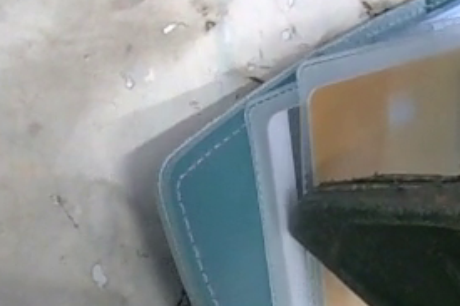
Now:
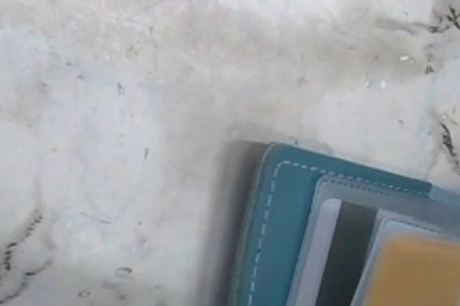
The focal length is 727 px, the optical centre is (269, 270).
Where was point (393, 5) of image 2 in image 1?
out of view
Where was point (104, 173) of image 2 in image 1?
out of view
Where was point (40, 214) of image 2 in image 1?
out of view
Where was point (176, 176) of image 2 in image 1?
out of view
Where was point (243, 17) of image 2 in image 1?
out of view
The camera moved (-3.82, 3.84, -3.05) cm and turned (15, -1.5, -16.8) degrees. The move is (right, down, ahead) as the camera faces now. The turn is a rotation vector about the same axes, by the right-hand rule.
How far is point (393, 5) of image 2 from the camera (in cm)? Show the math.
In image 1: out of view, so can't triangulate
Estimated depth ~ 16.5 cm
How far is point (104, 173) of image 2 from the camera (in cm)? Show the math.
In image 1: out of view, so can't triangulate
Estimated depth ~ 13.0 cm
